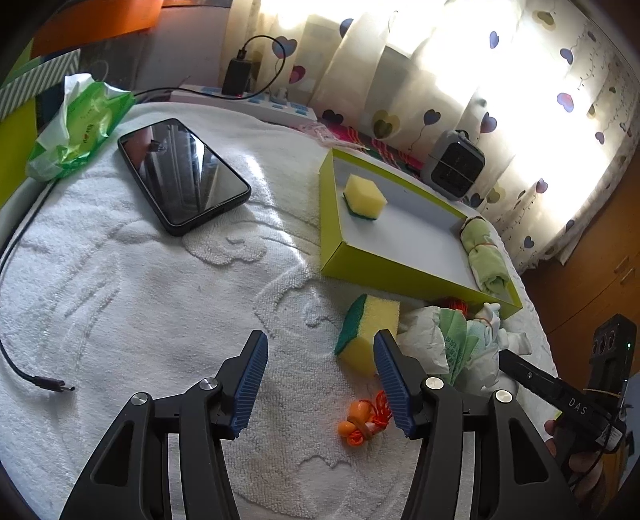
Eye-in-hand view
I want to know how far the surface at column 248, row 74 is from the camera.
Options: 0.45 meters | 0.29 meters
0.29 meters
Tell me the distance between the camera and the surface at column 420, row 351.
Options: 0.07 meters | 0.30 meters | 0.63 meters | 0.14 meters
0.14 meters
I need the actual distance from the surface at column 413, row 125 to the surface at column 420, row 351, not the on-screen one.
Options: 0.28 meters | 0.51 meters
0.51 meters
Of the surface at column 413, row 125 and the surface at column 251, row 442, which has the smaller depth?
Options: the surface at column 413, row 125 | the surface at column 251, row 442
the surface at column 251, row 442
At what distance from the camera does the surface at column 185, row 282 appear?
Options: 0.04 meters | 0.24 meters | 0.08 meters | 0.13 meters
0.13 meters
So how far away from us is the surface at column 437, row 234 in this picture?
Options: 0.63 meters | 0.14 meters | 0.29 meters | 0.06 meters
0.29 meters
